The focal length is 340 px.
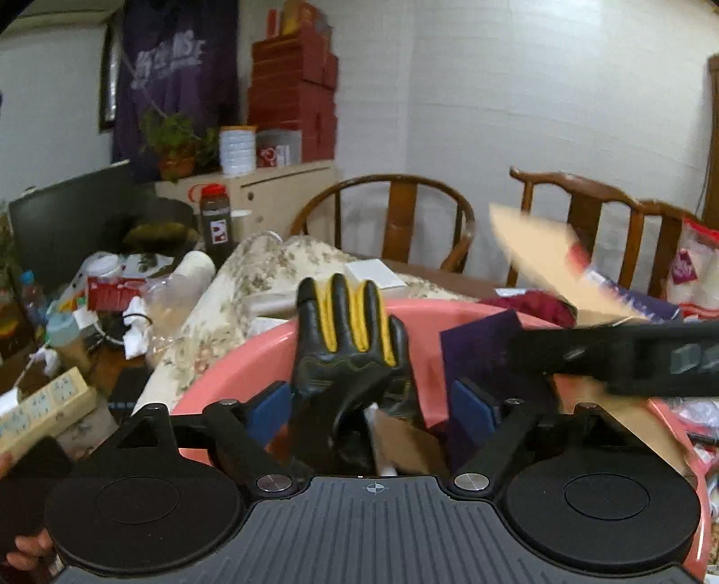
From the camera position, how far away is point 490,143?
46.53 inches

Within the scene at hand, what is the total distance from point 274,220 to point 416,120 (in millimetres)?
743

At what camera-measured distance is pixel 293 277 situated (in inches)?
22.22

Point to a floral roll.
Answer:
[252, 279]

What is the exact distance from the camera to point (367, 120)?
1343 millimetres

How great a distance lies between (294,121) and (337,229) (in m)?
0.493

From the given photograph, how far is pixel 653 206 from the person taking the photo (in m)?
0.745

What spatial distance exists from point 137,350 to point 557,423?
47.0 centimetres

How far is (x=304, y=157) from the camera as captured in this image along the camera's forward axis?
1.206 metres

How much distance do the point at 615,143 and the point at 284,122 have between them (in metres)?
1.319

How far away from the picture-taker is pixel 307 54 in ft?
3.315

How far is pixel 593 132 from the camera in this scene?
982 millimetres

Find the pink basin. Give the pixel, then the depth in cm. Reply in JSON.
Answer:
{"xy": [427, 310], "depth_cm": 31.9}

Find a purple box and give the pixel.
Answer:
[485, 360]

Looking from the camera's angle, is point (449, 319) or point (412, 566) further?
point (449, 319)

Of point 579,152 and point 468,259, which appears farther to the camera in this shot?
point 468,259

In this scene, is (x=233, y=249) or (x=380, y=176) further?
(x=380, y=176)

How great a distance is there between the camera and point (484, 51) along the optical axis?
1.010m

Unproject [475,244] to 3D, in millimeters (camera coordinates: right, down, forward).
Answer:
(438, -257, 1389)

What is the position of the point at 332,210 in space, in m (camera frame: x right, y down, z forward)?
(-0.173, -0.392, 1.375)
